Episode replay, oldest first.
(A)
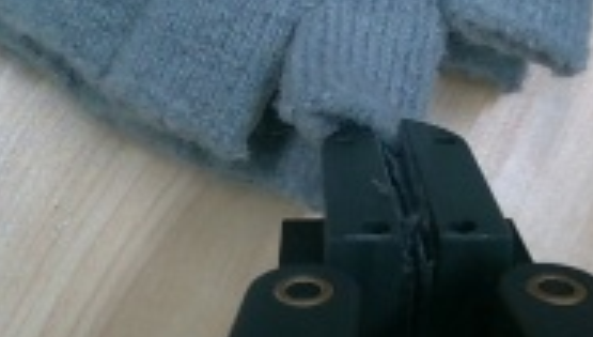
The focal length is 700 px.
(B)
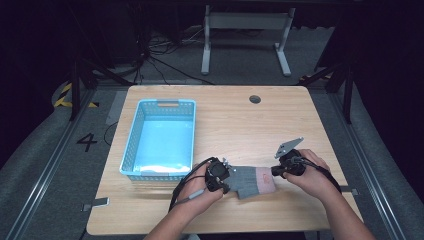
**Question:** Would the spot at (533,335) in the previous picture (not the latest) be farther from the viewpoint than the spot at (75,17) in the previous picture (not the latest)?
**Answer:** No.

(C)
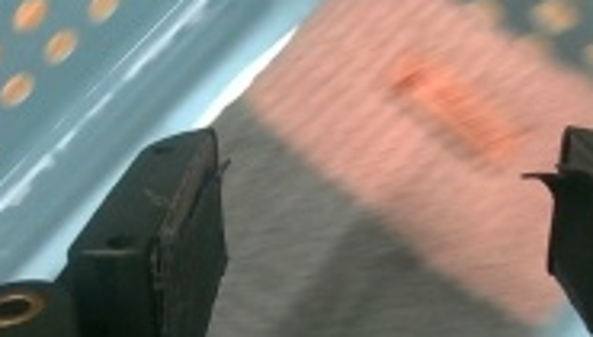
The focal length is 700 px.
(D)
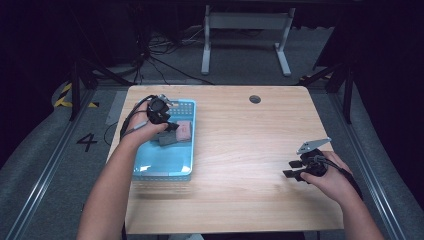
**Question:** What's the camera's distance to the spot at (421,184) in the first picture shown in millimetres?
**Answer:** 94

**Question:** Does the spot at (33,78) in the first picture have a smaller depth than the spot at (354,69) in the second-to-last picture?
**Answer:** Yes.

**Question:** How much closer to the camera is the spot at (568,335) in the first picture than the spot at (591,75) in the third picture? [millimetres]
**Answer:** 91

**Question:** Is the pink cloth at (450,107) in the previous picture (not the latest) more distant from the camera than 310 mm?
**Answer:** No.

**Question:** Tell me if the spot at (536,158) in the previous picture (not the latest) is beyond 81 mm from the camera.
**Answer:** Yes.

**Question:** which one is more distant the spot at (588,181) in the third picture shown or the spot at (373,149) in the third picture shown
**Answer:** spot at (373,149) in the third picture shown

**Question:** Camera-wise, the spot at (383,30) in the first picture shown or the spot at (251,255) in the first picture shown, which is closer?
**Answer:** spot at (383,30) in the first picture shown

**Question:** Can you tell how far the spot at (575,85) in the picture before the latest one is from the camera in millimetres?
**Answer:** 158

